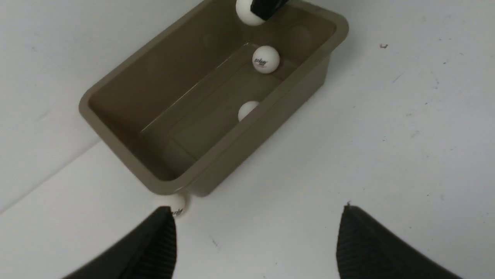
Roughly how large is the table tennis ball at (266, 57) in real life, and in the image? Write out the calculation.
Real size ≈ 3.9 cm
Endpoints: (266, 45), (266, 73)
Size in the image = 73 - 45 = 28 px
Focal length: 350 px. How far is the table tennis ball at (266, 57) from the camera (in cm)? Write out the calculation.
Depth = focal length × real size / size in the image = 350 × 3.9 / 28 = 48.8 cm
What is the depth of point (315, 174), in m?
0.419
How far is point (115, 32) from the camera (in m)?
0.458
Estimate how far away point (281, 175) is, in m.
0.429
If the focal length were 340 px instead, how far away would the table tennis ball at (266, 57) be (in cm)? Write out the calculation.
Depth = focal length × real size / size in the image = 340 × 3.9 / 28 = 47.4 cm
